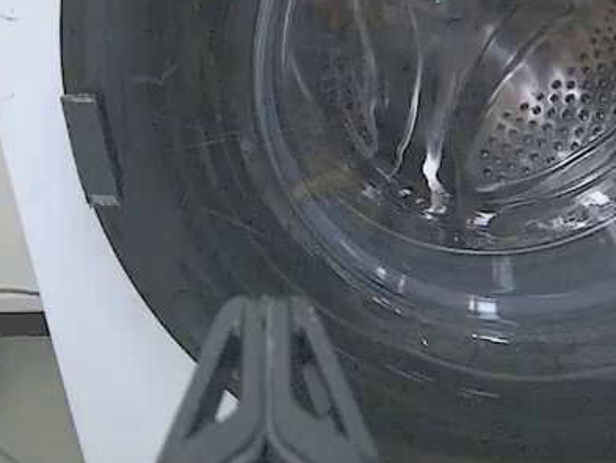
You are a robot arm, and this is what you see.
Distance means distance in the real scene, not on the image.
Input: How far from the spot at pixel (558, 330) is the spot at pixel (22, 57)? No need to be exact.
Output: 35 cm
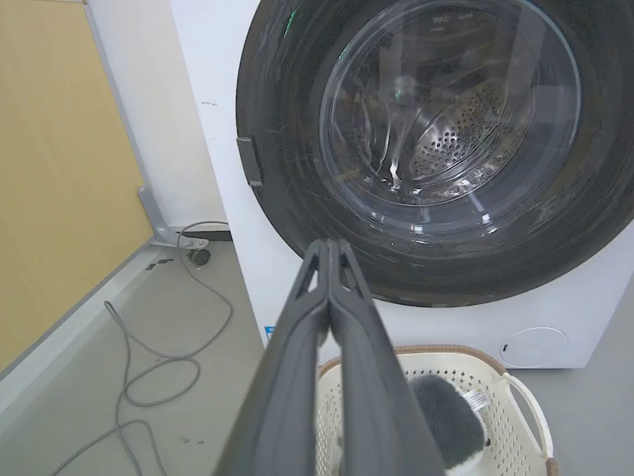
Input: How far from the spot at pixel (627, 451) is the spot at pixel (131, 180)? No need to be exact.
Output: 134 cm
